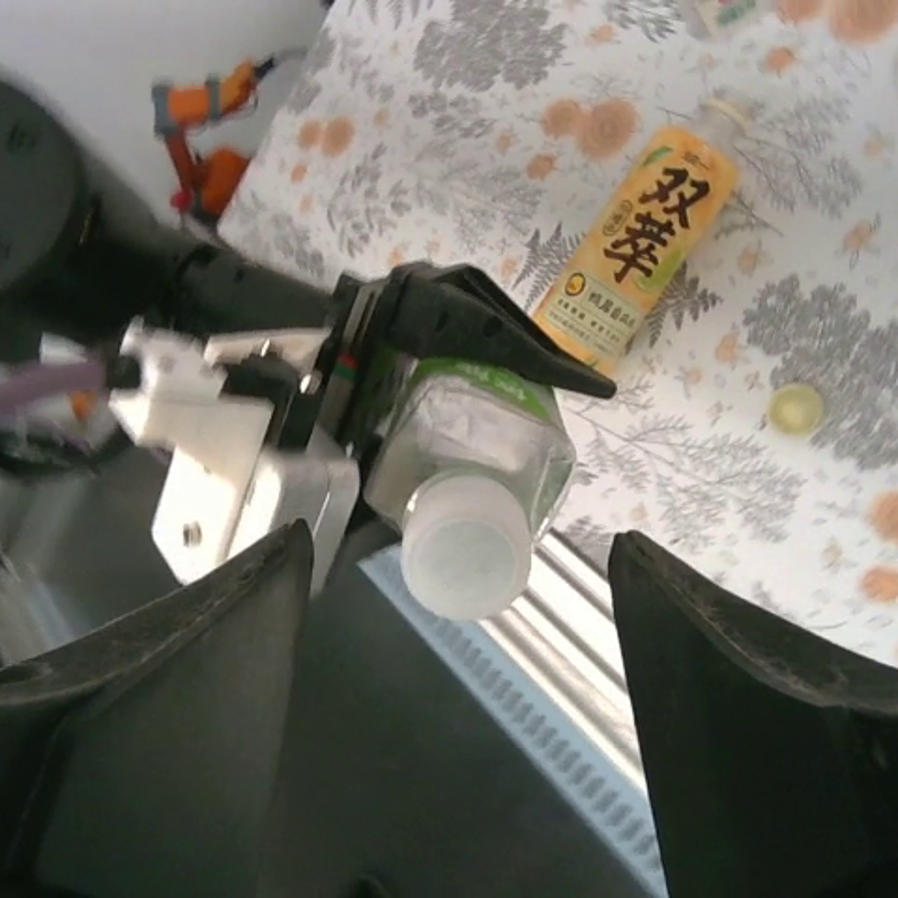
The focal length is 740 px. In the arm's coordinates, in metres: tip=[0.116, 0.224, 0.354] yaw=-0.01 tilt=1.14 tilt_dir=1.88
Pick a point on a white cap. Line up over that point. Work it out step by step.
White cap: pixel (466, 534)
Going straight down, the gripper lands at: (799, 562)
Gap right in the image: about -0.028 m
Gap up in the image: about 0.005 m
Image right, in the arm's axes = (cos(yaw), sin(yaw)) = (cos(-0.01), sin(-0.01)) = (1.000, -0.010)
Image up, in the arm's axes = (-sin(yaw), cos(yaw)) = (0.010, 1.000)
Move = gap right * image right + gap up * image up = -0.028 * (1.000, -0.010) + 0.005 * (0.010, 1.000) = (-0.028, 0.005) m
Goal = tip + move = (0.116, 0.224) + (-0.028, 0.005) = (0.088, 0.229) m
Distance to move = sqrt((-0.028)^2 + 0.005^2) = 0.028 m
Lined up to begin with (within 0.02 m)? 0.028 >= 0.02, so no
